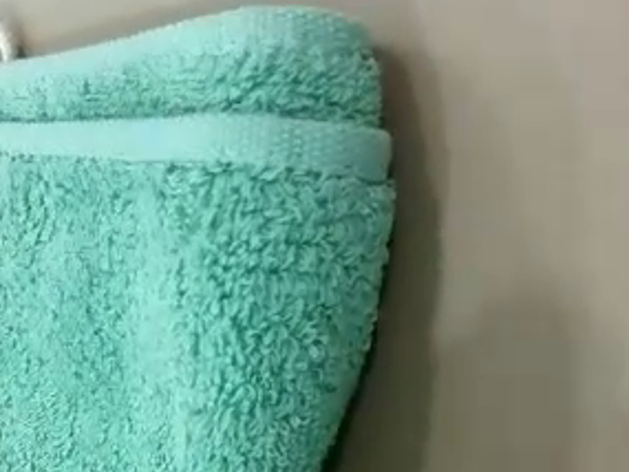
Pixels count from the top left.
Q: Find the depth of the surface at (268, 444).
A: 11.9 centimetres.
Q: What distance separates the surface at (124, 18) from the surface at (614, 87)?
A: 11.5 centimetres.
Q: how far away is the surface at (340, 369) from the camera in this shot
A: 12.1 centimetres.
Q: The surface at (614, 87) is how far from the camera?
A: 10.2 centimetres.
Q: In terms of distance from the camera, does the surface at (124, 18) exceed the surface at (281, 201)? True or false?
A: True.
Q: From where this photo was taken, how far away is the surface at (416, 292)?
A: 12.7 centimetres.
